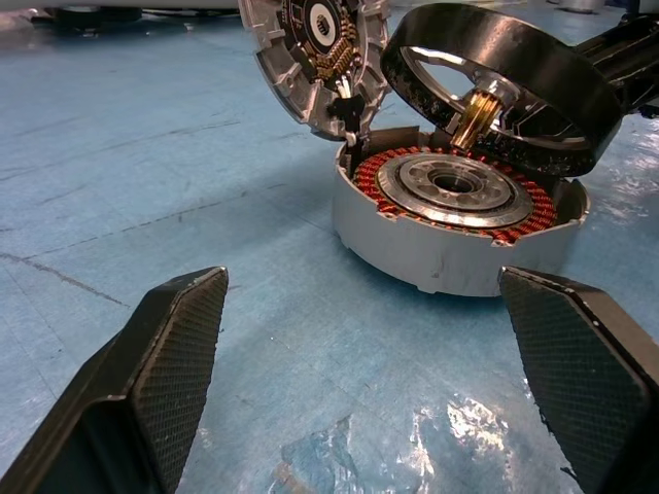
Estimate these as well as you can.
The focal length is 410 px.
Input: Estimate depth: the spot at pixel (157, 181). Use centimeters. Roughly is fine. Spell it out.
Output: Twenty centimetres
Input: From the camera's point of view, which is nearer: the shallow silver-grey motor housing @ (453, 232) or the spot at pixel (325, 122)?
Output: The shallow silver-grey motor housing @ (453, 232)
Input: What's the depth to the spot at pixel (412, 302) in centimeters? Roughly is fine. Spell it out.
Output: Fifteen centimetres
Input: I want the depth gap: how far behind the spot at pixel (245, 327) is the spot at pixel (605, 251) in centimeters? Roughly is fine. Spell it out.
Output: Five centimetres
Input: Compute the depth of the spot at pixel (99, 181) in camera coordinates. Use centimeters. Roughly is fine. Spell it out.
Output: Twenty centimetres
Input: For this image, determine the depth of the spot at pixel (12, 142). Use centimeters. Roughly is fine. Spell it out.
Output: Twenty-three centimetres
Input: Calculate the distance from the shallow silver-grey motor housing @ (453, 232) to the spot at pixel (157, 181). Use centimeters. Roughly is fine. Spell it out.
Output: Fifteen centimetres
